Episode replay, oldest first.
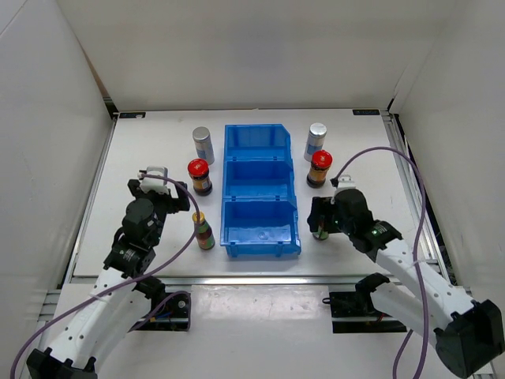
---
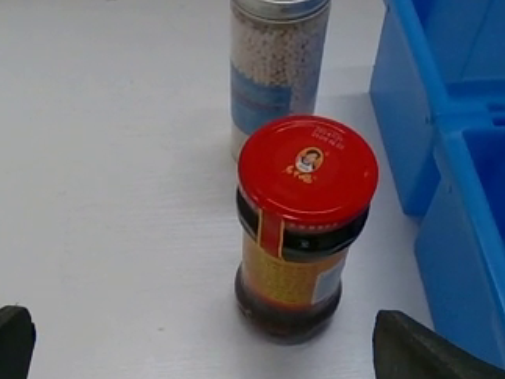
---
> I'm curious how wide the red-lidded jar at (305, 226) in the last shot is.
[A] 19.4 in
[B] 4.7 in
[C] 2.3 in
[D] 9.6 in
C
